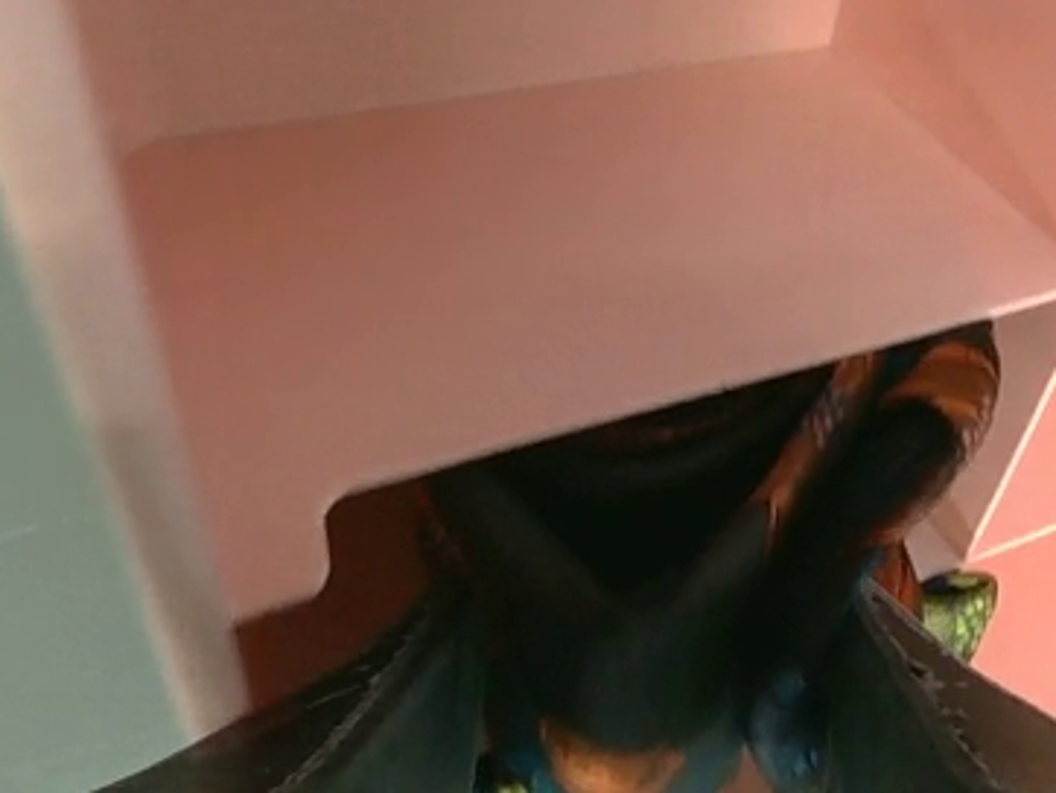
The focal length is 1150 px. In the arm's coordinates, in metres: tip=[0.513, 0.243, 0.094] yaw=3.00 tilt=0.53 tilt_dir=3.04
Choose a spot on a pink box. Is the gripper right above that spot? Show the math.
Pink box: pixel (511, 263)
Where the gripper would land: (656, 601)
Error right in the image ≈ -0.003 m
Error up in the image ≈ 0.036 m
Image right, in the arm's axes = (cos(yaw), sin(yaw)) = (cos(3.00), sin(3.00)) = (-0.990, 0.141)
Image up, in the arm's axes = (-sin(yaw), cos(yaw)) = (-0.141, -0.990)
Move = error right × image right + error up × image up = -0.003 × (-0.990, 0.141) + 0.036 × (-0.141, -0.990) = (-0.002, -0.036) m
Goal = tip + move = (0.513, 0.243) + (-0.002, -0.036) = (0.511, 0.207) m
Length of the move = √((-0.002)² + (-0.036)²) = 0.036 m
Lined up (within 0.02 m)? 0.036 ≥ 0.02, so no
